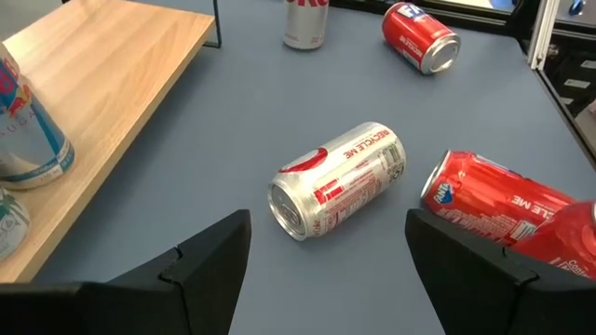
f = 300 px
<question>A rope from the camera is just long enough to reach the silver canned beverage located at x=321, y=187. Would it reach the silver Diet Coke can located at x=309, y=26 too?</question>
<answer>no</answer>
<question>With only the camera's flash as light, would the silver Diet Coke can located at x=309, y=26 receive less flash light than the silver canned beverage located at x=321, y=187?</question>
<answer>yes</answer>
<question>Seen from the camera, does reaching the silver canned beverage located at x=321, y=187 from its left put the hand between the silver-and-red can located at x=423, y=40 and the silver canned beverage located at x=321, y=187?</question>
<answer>no</answer>
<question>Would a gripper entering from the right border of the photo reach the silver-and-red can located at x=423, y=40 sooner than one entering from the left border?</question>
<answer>yes</answer>
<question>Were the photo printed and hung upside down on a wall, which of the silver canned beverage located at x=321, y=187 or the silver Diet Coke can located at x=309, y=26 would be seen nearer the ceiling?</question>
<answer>the silver canned beverage</answer>
